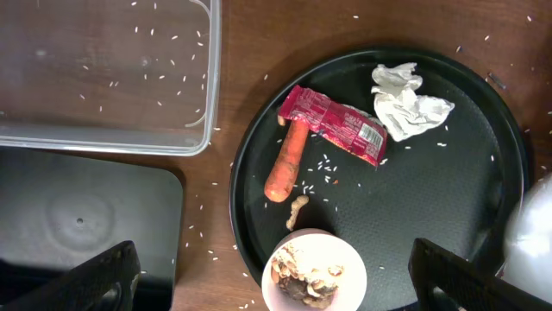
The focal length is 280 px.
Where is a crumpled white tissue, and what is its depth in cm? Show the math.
Position in the image: (405, 98)
Opposite edges: (374, 68), (430, 129)
Size in the image = √((430 - 374)² + (129 - 68)²) = 83 px
Actual size ≈ 9.9 cm
Depth = focal length × actual size / size in the image = 280 × 9.9 / 83 = 33.4 cm
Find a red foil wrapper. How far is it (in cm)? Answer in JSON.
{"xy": [335, 125], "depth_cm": 30.9}
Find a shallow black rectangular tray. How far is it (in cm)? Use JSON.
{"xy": [78, 225], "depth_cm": 34.8}
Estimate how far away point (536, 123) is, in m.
0.349
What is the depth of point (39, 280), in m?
0.354
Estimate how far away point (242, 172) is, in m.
0.335
